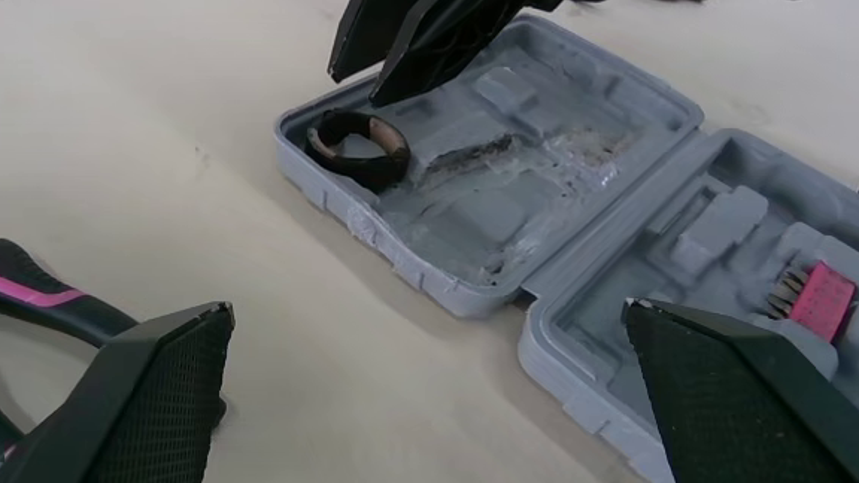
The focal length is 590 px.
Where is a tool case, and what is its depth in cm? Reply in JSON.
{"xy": [534, 175], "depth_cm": 26.7}
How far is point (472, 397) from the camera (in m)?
0.197
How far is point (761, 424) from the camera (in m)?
0.066
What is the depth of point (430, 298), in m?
0.221
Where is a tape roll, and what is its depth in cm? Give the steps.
Position in the image: (360, 164)
Endpoints: (315, 124), (407, 170)
Span in pixels = sqrt((407 - 315)^2 + (170 - 124)^2) = 103 px
Actual span ≈ 4.3 cm
Depth = focal length * actual span / span in pixels = 590 * 4.3 / 103 = 24.6 cm
